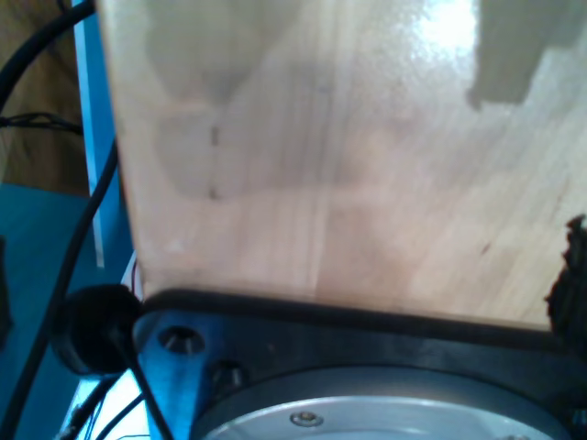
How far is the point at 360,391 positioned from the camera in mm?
135

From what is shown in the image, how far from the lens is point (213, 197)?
116 millimetres

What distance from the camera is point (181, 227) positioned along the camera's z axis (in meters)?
0.122

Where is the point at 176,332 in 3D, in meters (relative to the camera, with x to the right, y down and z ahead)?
(-0.028, 0.027, 0.138)

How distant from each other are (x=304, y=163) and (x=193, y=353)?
0.062 m

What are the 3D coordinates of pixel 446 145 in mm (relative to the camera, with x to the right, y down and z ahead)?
(29, -15, 104)

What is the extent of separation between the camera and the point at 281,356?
0.140 meters

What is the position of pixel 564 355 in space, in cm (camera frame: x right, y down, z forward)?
(6.5, 3.1, 13.4)

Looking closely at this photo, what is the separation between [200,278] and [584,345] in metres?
0.087

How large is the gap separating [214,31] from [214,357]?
8.3cm

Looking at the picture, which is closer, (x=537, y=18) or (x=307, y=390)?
(x=537, y=18)

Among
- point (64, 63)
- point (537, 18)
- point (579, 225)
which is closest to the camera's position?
point (537, 18)

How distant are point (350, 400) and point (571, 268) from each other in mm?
59

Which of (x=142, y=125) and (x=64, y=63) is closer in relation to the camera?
(x=142, y=125)

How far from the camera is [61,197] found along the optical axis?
1.148m

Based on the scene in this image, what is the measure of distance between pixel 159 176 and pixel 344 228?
4.0 cm

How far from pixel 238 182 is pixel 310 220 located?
18mm

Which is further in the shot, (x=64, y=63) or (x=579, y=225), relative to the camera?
(x=64, y=63)

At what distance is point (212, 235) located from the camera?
0.123 metres

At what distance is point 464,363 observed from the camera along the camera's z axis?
0.451 feet

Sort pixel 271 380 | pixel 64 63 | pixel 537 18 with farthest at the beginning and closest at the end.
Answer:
pixel 64 63 > pixel 271 380 > pixel 537 18

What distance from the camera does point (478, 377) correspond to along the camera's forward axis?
5.52 inches

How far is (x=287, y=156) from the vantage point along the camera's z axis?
108 millimetres
